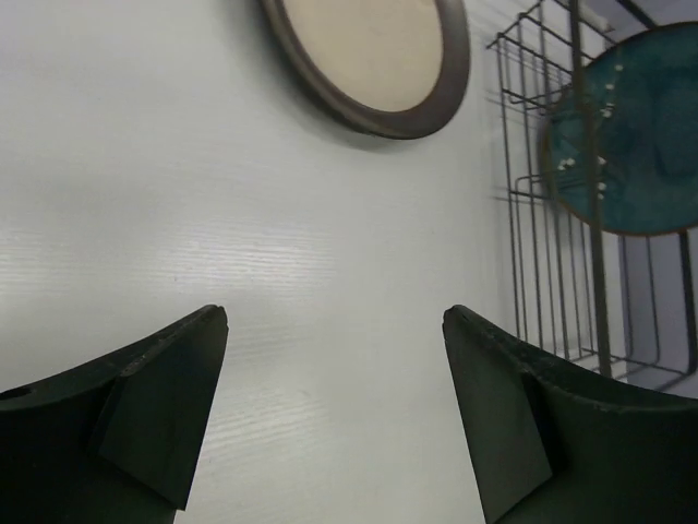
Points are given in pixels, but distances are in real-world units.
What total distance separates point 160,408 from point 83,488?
0.029m

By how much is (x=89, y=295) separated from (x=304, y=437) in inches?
6.36

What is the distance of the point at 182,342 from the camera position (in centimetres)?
11.5

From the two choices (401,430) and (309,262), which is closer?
(309,262)

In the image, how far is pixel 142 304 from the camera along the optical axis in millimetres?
236

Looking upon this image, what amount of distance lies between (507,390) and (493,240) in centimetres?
36.5

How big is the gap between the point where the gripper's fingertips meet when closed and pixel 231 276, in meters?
0.138

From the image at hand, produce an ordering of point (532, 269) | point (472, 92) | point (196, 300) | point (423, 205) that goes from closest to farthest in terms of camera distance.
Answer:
1. point (196, 300)
2. point (423, 205)
3. point (472, 92)
4. point (532, 269)

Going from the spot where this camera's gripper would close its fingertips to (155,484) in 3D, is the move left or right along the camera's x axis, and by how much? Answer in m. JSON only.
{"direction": "left", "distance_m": 0.040}

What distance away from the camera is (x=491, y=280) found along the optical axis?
16.99 inches

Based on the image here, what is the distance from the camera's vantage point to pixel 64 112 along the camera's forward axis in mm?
220

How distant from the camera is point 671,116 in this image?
0.461m

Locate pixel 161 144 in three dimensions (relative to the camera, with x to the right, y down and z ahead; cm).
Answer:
(-11.1, -7.2, 24.8)

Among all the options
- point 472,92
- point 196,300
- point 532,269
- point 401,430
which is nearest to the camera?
point 196,300

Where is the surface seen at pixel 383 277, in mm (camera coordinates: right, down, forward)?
(25, 8, 344)

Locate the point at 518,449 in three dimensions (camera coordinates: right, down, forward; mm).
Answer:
(35, 38, 90)

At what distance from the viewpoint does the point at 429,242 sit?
1.246ft

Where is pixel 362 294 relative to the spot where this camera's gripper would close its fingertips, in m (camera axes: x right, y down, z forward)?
(0.014, 0.004, 0.181)

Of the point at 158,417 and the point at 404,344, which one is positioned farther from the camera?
the point at 404,344

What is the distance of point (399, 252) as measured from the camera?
35.7cm

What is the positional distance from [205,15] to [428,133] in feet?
0.603

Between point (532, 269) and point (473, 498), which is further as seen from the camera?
point (532, 269)

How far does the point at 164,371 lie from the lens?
0.103 metres

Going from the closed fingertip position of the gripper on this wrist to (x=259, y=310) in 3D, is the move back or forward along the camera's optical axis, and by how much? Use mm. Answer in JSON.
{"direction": "forward", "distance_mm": 128}

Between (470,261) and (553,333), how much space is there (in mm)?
167

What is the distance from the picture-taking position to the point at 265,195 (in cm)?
28.6
